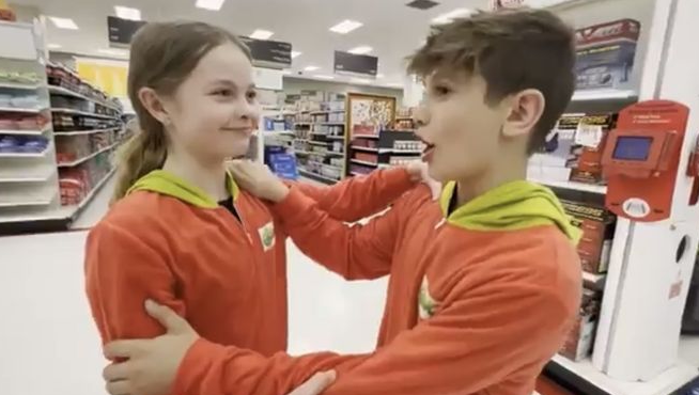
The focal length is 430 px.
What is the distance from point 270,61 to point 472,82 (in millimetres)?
8898

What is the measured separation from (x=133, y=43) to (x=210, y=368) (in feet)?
2.14

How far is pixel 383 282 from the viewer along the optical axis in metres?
3.60

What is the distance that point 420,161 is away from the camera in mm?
1028

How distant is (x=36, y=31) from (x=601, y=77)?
5.07 m

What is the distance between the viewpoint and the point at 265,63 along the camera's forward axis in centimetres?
864

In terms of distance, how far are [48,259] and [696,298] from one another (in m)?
4.78

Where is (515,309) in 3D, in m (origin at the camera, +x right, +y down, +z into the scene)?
(0.21, 0.14, 0.54)

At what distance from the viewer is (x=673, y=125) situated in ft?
5.51

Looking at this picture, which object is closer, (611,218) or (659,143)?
(659,143)

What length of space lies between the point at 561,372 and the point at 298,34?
10.5 metres

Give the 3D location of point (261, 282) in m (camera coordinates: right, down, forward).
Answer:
(-0.18, 0.18, 0.89)

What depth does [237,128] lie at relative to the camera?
843mm

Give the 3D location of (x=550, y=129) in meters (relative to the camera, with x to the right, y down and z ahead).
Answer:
(0.35, -0.12, 0.75)

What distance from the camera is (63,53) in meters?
14.8

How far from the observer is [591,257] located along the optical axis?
2.08 metres

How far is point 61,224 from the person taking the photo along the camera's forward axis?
4.66 metres

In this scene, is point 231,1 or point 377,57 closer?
point 231,1

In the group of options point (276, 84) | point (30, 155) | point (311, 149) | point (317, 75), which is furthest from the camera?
point (317, 75)

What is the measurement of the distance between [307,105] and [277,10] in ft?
11.2

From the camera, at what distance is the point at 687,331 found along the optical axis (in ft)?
8.29

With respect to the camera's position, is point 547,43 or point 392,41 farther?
point 392,41

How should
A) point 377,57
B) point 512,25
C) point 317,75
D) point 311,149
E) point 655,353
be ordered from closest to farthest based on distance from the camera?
point 512,25 → point 655,353 → point 311,149 → point 377,57 → point 317,75
